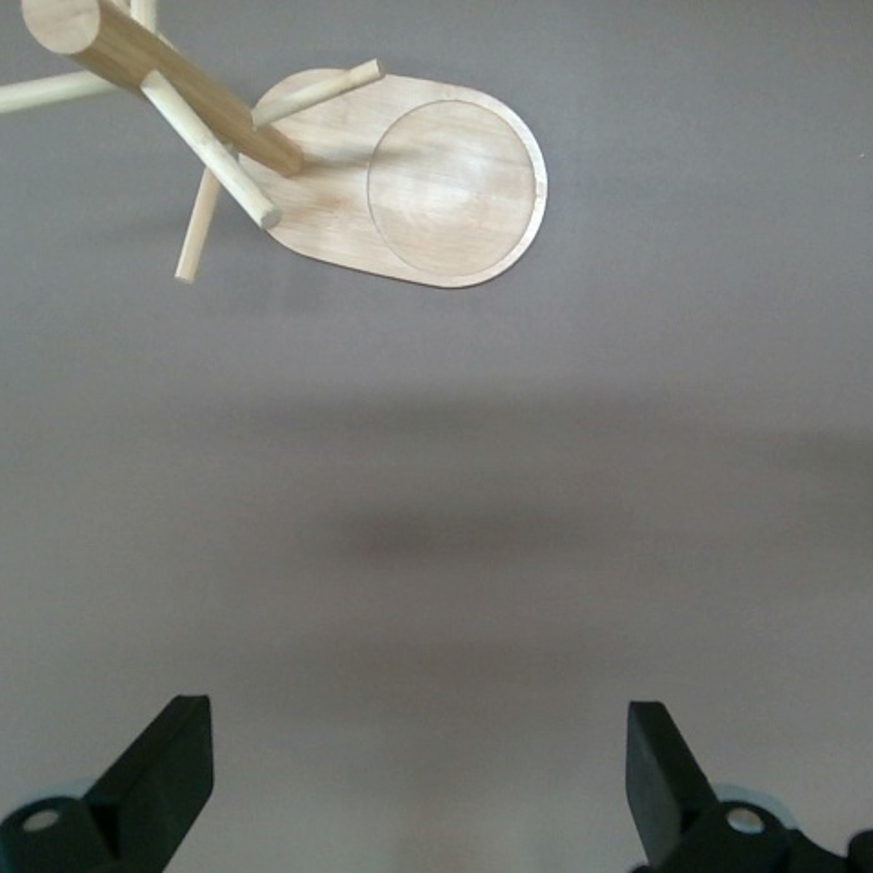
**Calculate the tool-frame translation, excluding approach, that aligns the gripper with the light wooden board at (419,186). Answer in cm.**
2.4 to the left / 21.5 up

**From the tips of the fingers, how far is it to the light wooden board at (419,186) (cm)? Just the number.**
41.6

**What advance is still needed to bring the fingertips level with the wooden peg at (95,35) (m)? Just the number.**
0.073

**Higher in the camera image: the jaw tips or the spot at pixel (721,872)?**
the jaw tips

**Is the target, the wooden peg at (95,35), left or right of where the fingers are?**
left

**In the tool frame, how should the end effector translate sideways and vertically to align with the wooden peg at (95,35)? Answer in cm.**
10.8 to the left / 18.6 up

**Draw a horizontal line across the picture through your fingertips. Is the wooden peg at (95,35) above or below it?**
above

